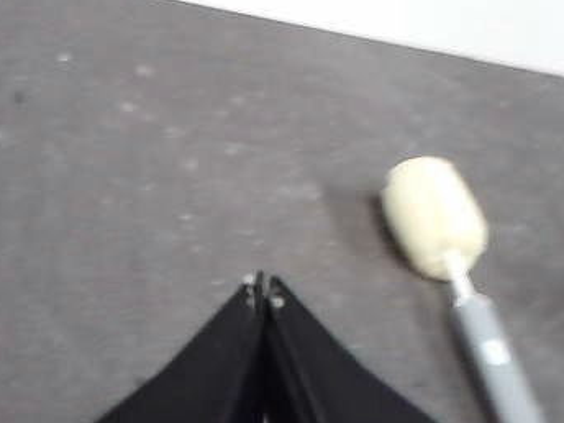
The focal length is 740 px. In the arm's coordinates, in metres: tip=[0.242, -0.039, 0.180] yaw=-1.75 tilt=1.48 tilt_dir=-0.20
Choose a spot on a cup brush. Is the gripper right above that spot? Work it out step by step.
Cup brush: pixel (454, 268)
Going straight down, the gripper lands: below the picture
Offset right in the picture ~ 0.159 m
Offset up in the picture ~ 0.265 m
Picture right, in the arm's axes = (cos(yaw), sin(yaw)) = (cos(-1.75), sin(-1.75)) = (-0.178, -0.984)
Picture up, in the arm's axes = (-sin(yaw), cos(yaw)) = (0.984, -0.178)
Move = offset right * picture right + offset up * picture up = 0.159 * (-0.178, -0.984) + 0.265 * (0.984, -0.178) = (0.232, -0.204) m
Target = tip + move = (0.242, -0.039) + (0.232, -0.204) = (0.474, -0.243) m
Length of the move = sqrt(0.232**2 + (-0.204)**2) = 0.309 m
Lined up (within 0.02 m)? 0.309 >= 0.02, so no
